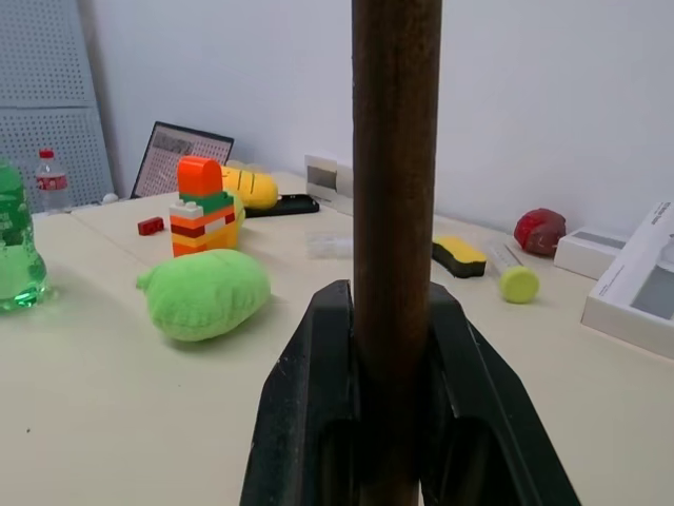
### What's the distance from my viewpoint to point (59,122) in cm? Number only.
120.2

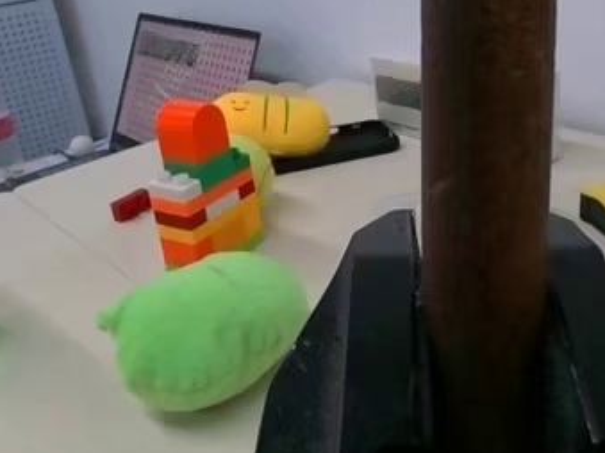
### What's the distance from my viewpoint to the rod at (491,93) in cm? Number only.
5.9

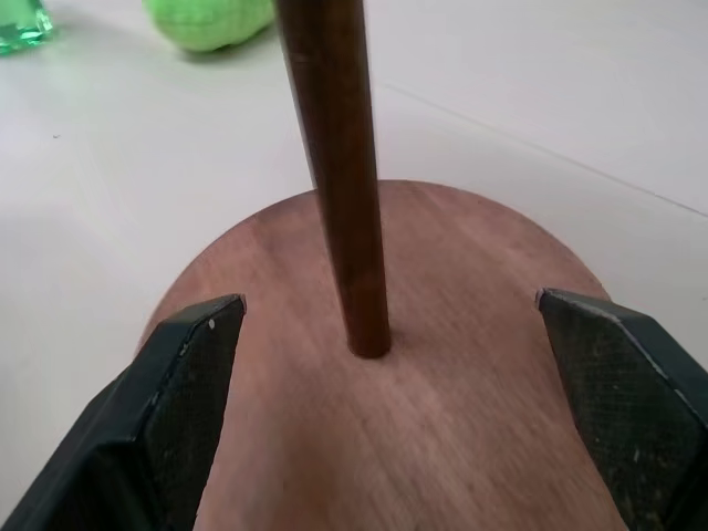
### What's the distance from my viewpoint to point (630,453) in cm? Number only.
6.9

